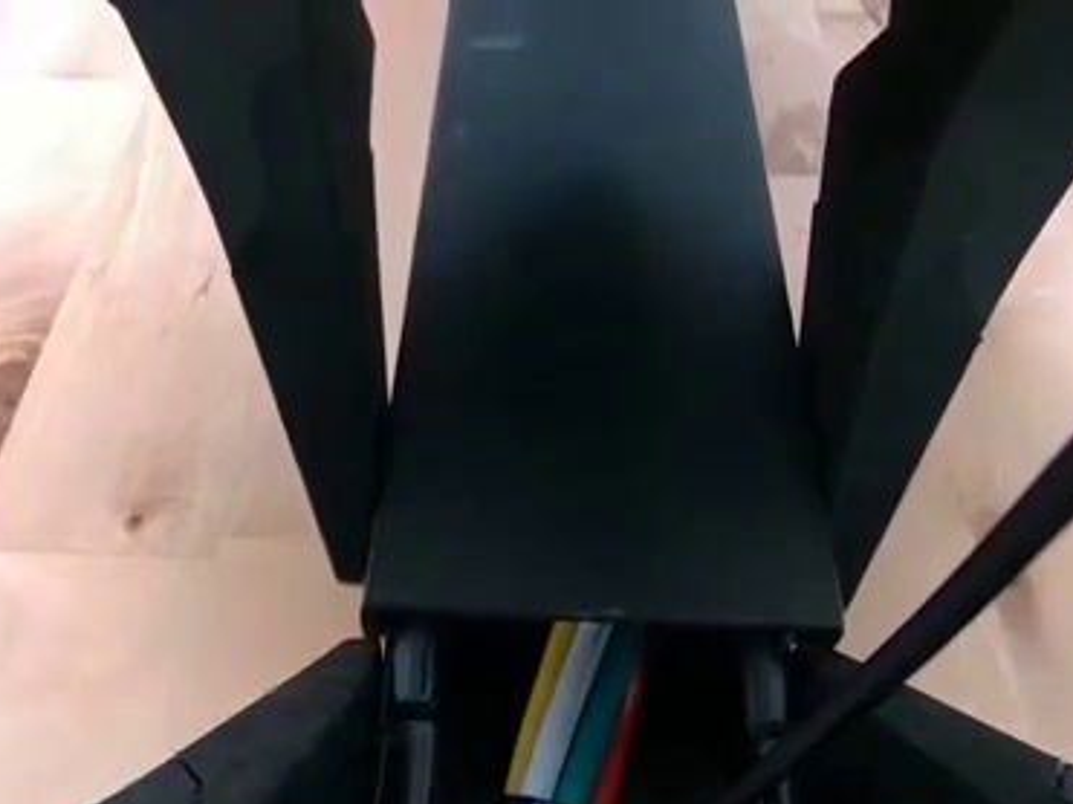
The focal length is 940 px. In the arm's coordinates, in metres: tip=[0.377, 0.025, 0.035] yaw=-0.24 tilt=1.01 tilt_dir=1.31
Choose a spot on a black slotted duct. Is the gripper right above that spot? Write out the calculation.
Black slotted duct: at (409, 727)
Spot straight below the gripper: (602, 692)
Gap right in the picture ≈ -0.022 m
Gap up in the picture ≈ -0.008 m
Picture right, in the arm's axes = (cos(yaw), sin(yaw)) = (cos(-0.24), sin(-0.24)) = (0.971, -0.238)
Picture up, in the arm's axes = (-sin(yaw), cos(yaw)) = (0.238, 0.971)
Move = gap right * picture right + gap up * picture up = -0.022 * (0.971, -0.238) + (-0.008) * (0.238, 0.971) = (-0.023, -0.003) m
Goal = tip + move = (0.377, 0.025) + (-0.023, -0.003) = (0.354, 0.022) m
Distance to move = sqrt((-0.023)^2 + (-0.003)^2) = 0.023 m
Lined up (within 0.02 m)? 0.023 >= 0.02, so no
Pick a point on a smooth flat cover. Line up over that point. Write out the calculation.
Smooth flat cover: at (597, 322)
Spot straight below the gripper: (602, 692)
Gap right in the picture ≈ -0.001 m
Gap up in the picture ≈ 0.044 m
Picture right, in the arm's axes = (cos(yaw), sin(yaw)) = (cos(-0.24), sin(-0.24)) = (0.971, -0.238)
Picture up, in the arm's axes = (-sin(yaw), cos(yaw)) = (0.238, 0.971)
Move = gap right * picture right + gap up * picture up = -0.001 * (0.971, -0.238) + 0.044 * (0.238, 0.971) = (0.010, 0.043) m
Goal = tip + move = (0.377, 0.025) + (0.010, 0.043) = (0.387, 0.068) m
Distance to move = sqrt(0.010^2 + 0.043^2) = 0.044 m
Lined up already (within 0.02 m)? 0.044 >= 0.02, so no
